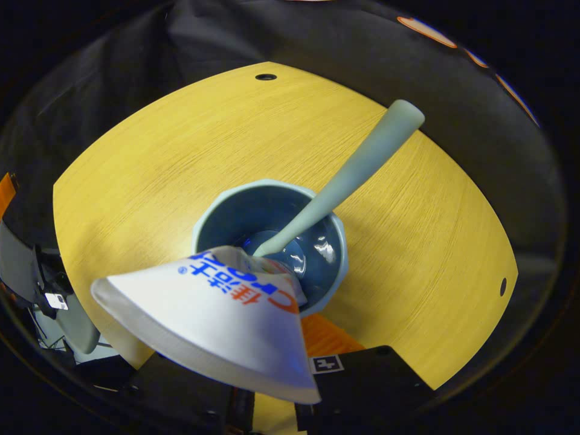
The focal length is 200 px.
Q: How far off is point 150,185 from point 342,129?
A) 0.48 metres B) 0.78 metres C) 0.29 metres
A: C)
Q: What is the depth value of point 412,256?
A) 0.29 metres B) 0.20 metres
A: B)
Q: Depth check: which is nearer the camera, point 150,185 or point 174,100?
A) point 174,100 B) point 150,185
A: B)
